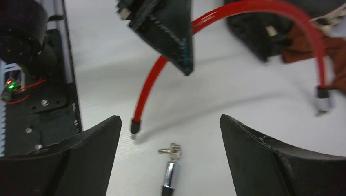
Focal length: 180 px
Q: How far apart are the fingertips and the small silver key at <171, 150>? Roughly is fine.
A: About 0.18 metres.
